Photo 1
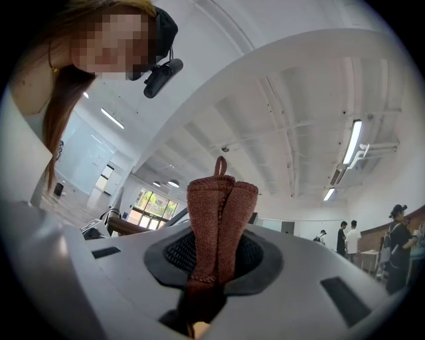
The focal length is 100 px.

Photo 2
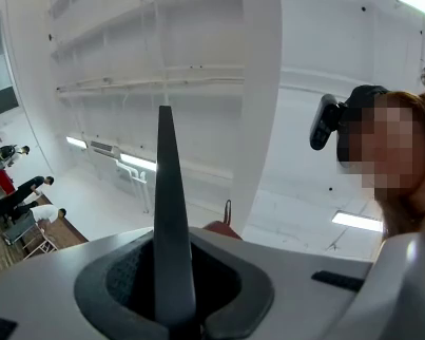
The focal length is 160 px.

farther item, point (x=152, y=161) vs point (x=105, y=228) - point (x=105, y=228)
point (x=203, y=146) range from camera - 2.92 metres
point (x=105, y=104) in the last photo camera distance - 2.98 metres
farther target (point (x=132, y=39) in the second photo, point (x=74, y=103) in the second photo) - point (x=74, y=103) in the second photo
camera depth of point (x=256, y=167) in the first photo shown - 3.78 metres
